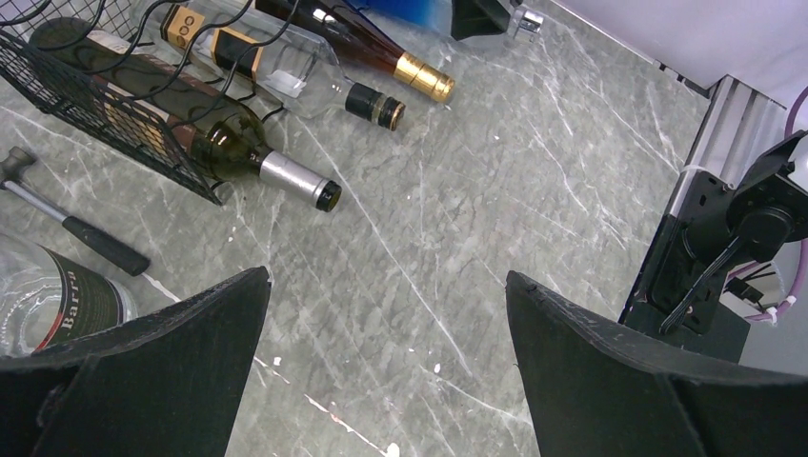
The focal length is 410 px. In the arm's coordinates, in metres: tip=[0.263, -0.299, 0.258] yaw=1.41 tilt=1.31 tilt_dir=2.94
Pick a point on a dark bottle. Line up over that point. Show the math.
Dark bottle: at (223, 142)
Where the gripper would land: (354, 360)
Gap right in the image ≈ -0.124 m
Gap up in the image ≈ 0.165 m
Image right, in the arm's axes = (cos(yaw), sin(yaw)) = (cos(1.41), sin(1.41)) = (0.160, 0.987)
Image up, in the arm's axes = (-sin(yaw), cos(yaw)) = (-0.987, 0.160)
Move = gap right * image right + gap up * image up = -0.124 * (0.160, 0.987) + 0.165 * (-0.987, 0.160) = (-0.183, -0.096) m
Target = tip + move = (0.263, -0.299) + (-0.183, -0.096) = (0.080, -0.395) m
Length of the move = sqrt((-0.183)^2 + (-0.096)^2) = 0.207 m
Lined up to begin with (within 0.02 m)? 0.207 >= 0.02, so no
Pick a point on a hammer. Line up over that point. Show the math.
Hammer: at (90, 235)
Where the gripper would land: (354, 360)
Gap right in the image ≈ -0.236 m
Gap up in the image ≈ 0.095 m
Image right, in the arm's axes = (cos(yaw), sin(yaw)) = (cos(1.41), sin(1.41)) = (0.160, 0.987)
Image up, in the arm's axes = (-sin(yaw), cos(yaw)) = (-0.987, 0.160)
Move = gap right * image right + gap up * image up = -0.236 * (0.160, 0.987) + 0.095 * (-0.987, 0.160) = (-0.132, -0.218) m
Target = tip + move = (0.263, -0.299) + (-0.132, -0.218) = (0.131, -0.517) m
Length of the move = sqrt((-0.132)^2 + (-0.218)^2) = 0.255 m
Lined up to begin with (within 0.02 m)? 0.255 >= 0.02, so no
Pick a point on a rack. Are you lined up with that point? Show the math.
Rack: at (63, 90)
Where the gripper would land: (354, 360)
Gap right in the image ≈ -0.268 m
Gap up in the image ≈ 0.208 m
Image right, in the arm's axes = (cos(yaw), sin(yaw)) = (cos(1.41), sin(1.41)) = (0.160, 0.987)
Image up, in the arm's axes = (-sin(yaw), cos(yaw)) = (-0.987, 0.160)
Move = gap right * image right + gap up * image up = -0.268 * (0.160, 0.987) + 0.208 * (-0.987, 0.160) = (-0.248, -0.231) m
Target = tip + move = (0.263, -0.299) + (-0.248, -0.231) = (0.015, -0.530) m
Length of the move = sqrt((-0.248)^2 + (-0.231)^2) = 0.339 m
Lined up (within 0.02 m)? 0.339 >= 0.02, so no
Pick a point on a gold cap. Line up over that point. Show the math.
Gold cap: at (416, 73)
Where the gripper would land: (354, 360)
Gap right in the image ≈ 0.047 m
Gap up in the image ≈ 0.285 m
Image right, in the arm's axes = (cos(yaw), sin(yaw)) = (cos(1.41), sin(1.41)) = (0.160, 0.987)
Image up, in the arm's axes = (-sin(yaw), cos(yaw)) = (-0.987, 0.160)
Move = gap right * image right + gap up * image up = 0.047 * (0.160, 0.987) + 0.285 * (-0.987, 0.160) = (-0.274, 0.092) m
Target = tip + move = (0.263, -0.299) + (-0.274, 0.092) = (-0.011, -0.207) m
Length of the move = sqrt((-0.274)^2 + 0.092^2) = 0.289 m
Lined up to begin with (within 0.02 m)? 0.289 >= 0.02, so no
